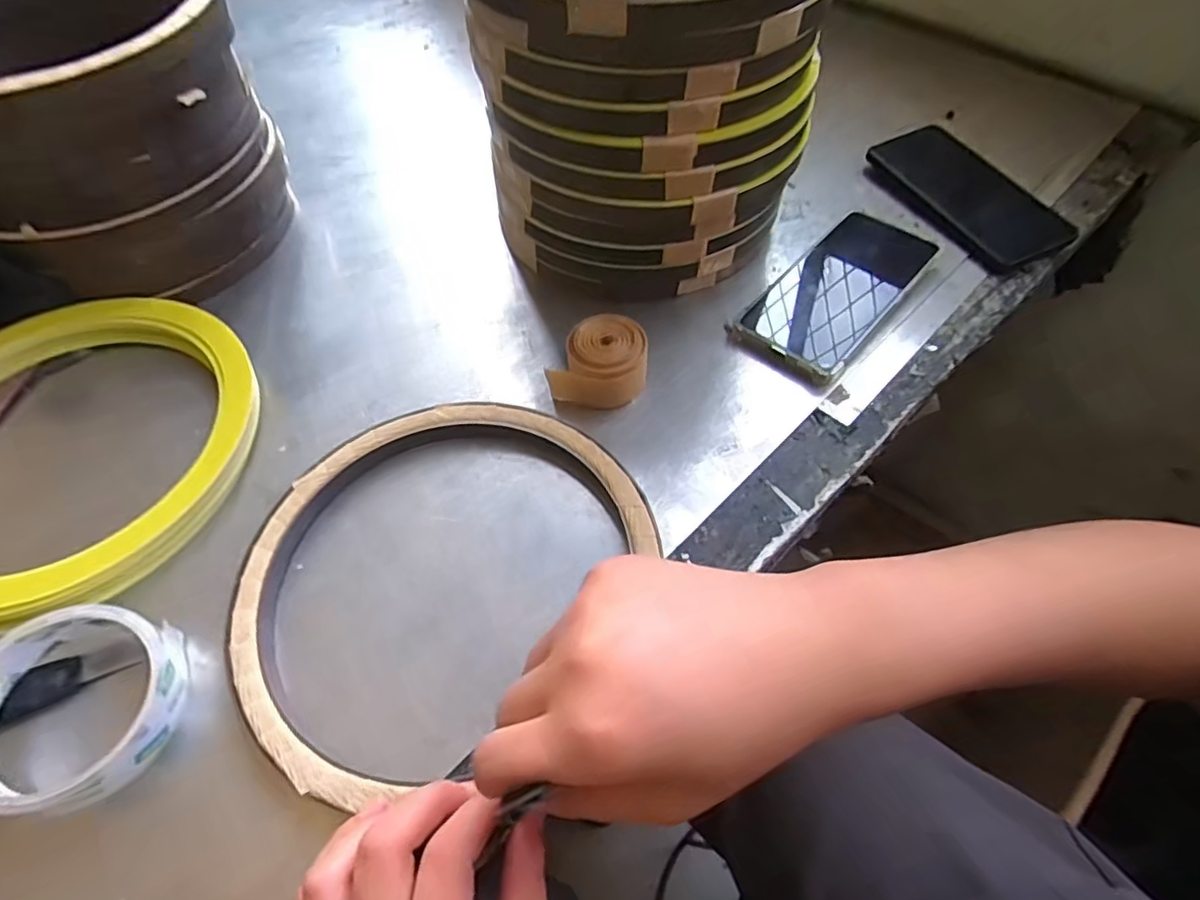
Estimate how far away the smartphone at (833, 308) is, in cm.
43.9
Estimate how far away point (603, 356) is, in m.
0.371
